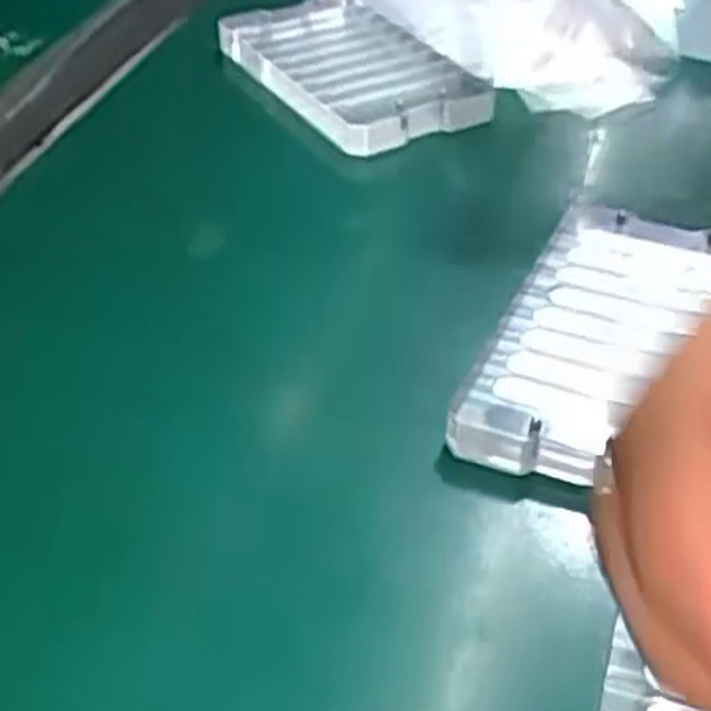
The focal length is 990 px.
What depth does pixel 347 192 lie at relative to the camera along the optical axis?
1.267ft

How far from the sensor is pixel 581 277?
0.309 m

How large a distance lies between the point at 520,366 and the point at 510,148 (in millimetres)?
154

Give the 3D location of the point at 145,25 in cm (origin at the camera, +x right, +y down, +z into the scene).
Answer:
(-9.8, -15.1, 50.0)

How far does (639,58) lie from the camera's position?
1.511 feet

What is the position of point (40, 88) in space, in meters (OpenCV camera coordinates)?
(-0.131, -0.109, 0.443)

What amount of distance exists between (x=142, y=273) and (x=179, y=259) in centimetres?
1.4

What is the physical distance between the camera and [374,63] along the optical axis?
43.9 cm

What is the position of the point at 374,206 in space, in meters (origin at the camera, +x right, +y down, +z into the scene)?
(0.008, -0.052, 0.369)

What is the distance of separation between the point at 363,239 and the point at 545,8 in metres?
0.187

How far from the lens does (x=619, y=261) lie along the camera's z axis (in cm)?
31.7

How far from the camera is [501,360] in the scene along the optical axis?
283 mm

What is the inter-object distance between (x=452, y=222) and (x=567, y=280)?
0.075 m

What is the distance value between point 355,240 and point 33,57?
21.8 centimetres

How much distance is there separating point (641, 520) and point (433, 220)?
0.811 ft

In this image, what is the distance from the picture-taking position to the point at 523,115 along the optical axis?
42.6 cm

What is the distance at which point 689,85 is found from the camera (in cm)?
43.9

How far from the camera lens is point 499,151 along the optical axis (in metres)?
0.409
